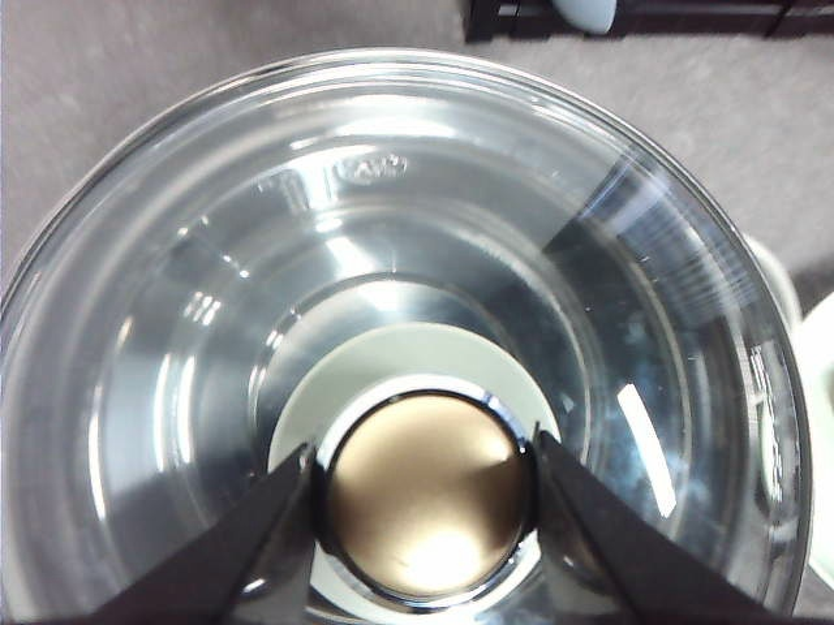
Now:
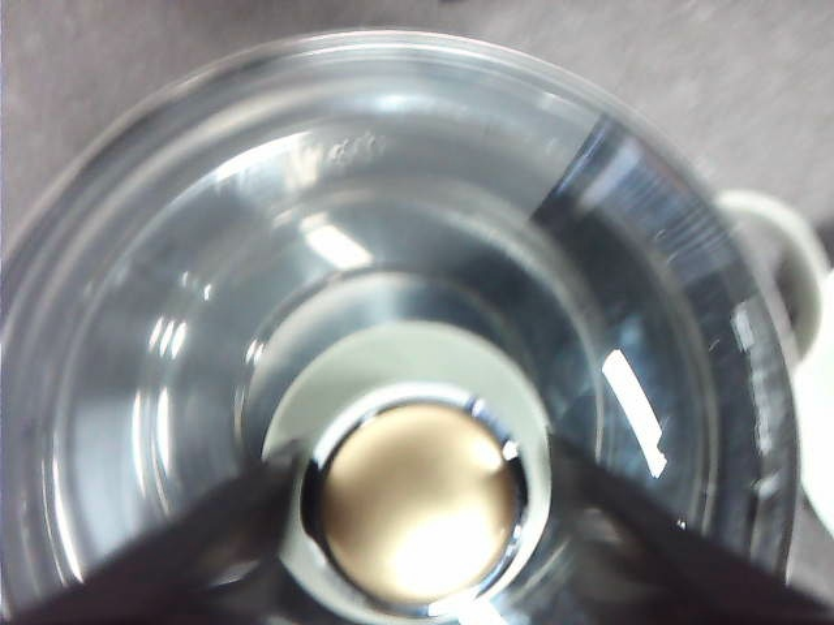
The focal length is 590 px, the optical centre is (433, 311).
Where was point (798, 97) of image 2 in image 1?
[786, 152]
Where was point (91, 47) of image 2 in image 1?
[146, 60]
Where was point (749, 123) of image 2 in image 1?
[741, 172]
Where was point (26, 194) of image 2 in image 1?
[73, 189]
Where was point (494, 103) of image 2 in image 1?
[521, 134]
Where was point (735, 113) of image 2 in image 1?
[728, 163]
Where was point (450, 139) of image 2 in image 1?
[479, 163]
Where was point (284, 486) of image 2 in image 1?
on the gripper
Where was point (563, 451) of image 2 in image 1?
on the gripper
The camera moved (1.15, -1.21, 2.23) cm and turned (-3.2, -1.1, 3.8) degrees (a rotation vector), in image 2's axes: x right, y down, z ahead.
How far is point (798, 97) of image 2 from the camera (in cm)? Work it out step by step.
Match in image 1: (786, 152)
Lens distortion: small
With the camera's turn undone = (786, 152) rotated by (3.2, 1.1, -3.8) degrees = (795, 90)
Shift in y = 90 - 97 = -7 px, too small to triangulate
Depth by eye ≈ 33.6 cm
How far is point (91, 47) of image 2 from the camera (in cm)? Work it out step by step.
Match in image 1: (146, 60)
Lens distortion: small
With the camera's turn undone = (146, 60) rotated by (3.2, 1.1, -3.8) degrees = (136, 42)
Shift in x = 136 - 91 = 45 px
Pixels from centre = 136 - 433 = -297 px
Depth = (focal length × move right - pixels from centre × move ahead) / shift = (590 × 1.15 - (-297) × 2.23) / 45 = (678.5 - (-662.31)) / 45 = 1340.81 / 45 = 29.8 cm
